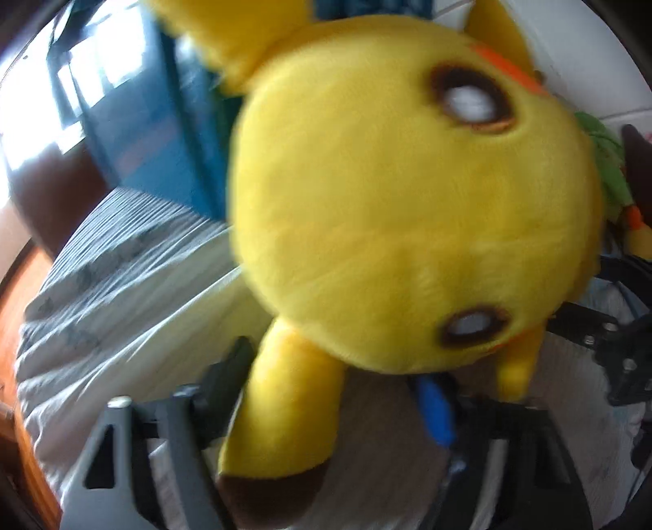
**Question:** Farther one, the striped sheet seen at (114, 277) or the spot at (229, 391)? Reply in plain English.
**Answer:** The striped sheet seen at (114, 277), by depth.

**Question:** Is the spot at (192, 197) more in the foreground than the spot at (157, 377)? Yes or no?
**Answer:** no

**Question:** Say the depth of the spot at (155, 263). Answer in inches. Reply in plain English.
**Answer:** 6.2 inches or so.

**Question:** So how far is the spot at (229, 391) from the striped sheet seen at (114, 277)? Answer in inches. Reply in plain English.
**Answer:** roughly 6.7 inches

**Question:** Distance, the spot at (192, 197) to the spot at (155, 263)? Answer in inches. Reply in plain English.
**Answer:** Around 2.3 inches, point to point.

